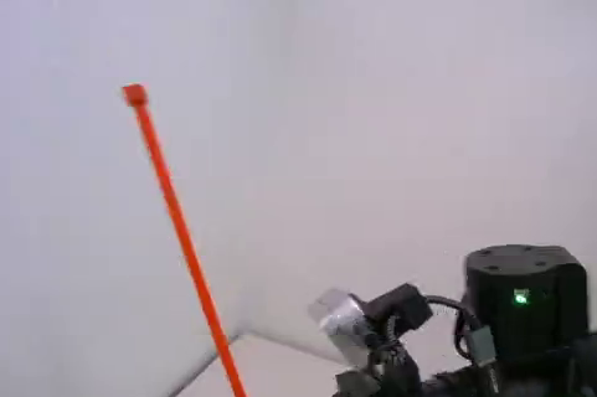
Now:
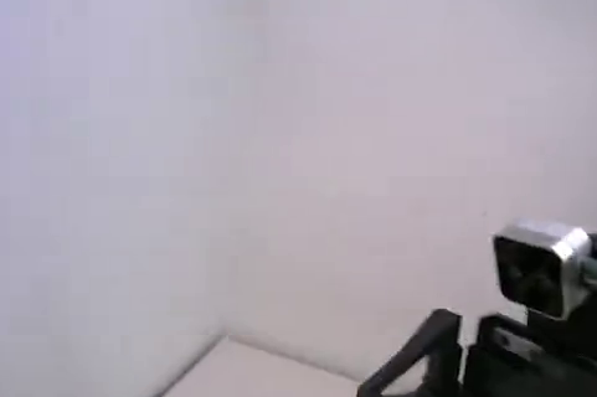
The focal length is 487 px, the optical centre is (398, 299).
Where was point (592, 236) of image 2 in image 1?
moved
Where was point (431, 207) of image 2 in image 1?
[453, 201]
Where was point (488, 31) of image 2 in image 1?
[513, 21]
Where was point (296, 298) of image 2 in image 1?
[316, 293]
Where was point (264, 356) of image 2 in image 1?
[284, 352]
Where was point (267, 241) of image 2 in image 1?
[288, 235]
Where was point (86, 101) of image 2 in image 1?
[114, 86]
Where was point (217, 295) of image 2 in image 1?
[238, 290]
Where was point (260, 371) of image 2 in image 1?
[279, 366]
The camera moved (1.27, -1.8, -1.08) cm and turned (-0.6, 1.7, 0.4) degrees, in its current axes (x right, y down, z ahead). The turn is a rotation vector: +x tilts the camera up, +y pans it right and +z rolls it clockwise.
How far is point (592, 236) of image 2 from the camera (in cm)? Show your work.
Match in image 1: it moved, so can't triangulate
Depth ≈ 22.1 cm
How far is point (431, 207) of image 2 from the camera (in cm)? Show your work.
Match in image 1: (453, 201)
Lens distortion: small
With the camera's turn undone = (453, 201) rotated by (0.6, -1.7, -0.4) degrees = (438, 196)
Disparity in y = 196 - 207 = -11 px
Pixels from centre = 196 - 299 = -103 px
Depth = (focal length · move down - pixels from centre · move ahead) / disparity = (487 · (-1.8) - (-103) · (-1.08)) / (-11) = (-876.6 - 111.24) / (-11) = -987.84 / (-11) = 89.8 cm
